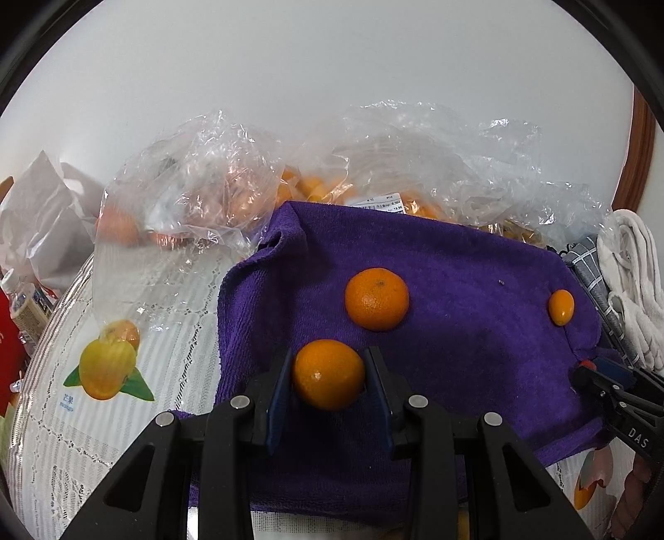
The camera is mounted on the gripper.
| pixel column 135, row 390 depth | 12cm |
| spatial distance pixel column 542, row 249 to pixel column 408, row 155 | 19cm |
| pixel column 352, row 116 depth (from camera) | 23cm |
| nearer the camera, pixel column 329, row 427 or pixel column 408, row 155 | pixel column 329, row 427 |
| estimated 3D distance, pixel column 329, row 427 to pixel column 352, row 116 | 29cm |
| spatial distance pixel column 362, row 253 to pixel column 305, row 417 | 14cm |
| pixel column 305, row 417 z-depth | 12cm |
